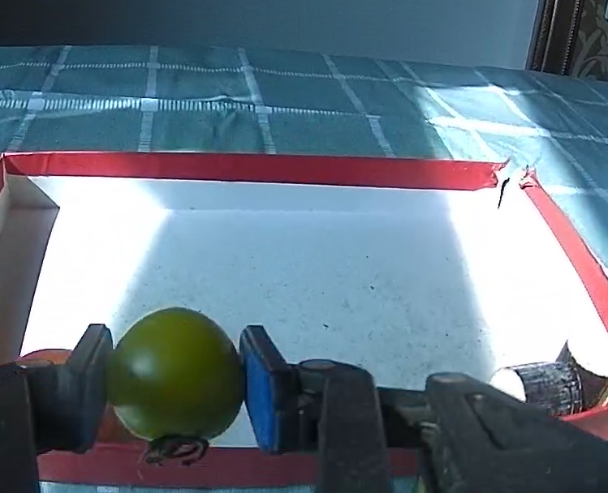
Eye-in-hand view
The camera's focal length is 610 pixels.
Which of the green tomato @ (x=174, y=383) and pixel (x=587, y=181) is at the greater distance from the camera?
Pixel (x=587, y=181) is more distant.
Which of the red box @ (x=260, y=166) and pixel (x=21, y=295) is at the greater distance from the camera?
The red box @ (x=260, y=166) is more distant.
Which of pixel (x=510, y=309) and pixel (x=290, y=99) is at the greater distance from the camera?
Pixel (x=290, y=99) is more distant.
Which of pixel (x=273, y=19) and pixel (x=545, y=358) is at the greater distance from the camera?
Pixel (x=273, y=19) is more distant.
